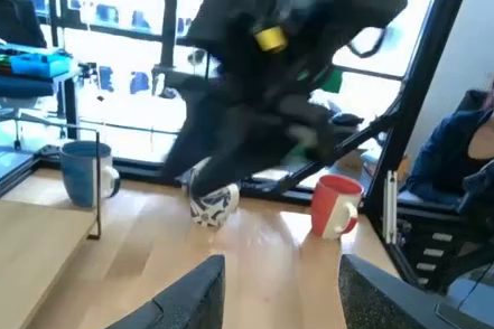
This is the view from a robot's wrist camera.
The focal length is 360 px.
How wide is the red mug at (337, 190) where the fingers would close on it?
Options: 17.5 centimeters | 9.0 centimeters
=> 9.0 centimeters
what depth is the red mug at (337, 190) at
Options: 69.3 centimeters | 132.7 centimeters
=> 69.3 centimeters
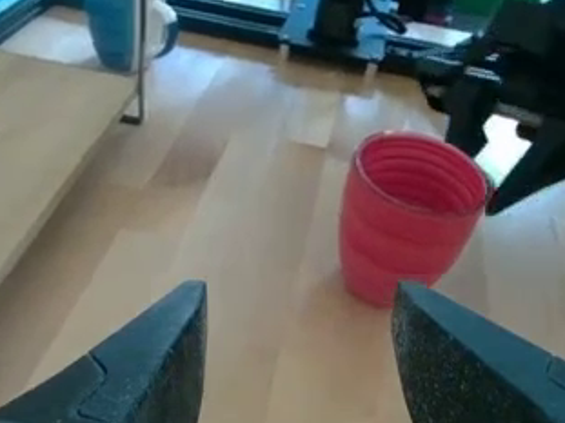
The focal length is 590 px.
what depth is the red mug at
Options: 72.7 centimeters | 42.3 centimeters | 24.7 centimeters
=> 42.3 centimeters
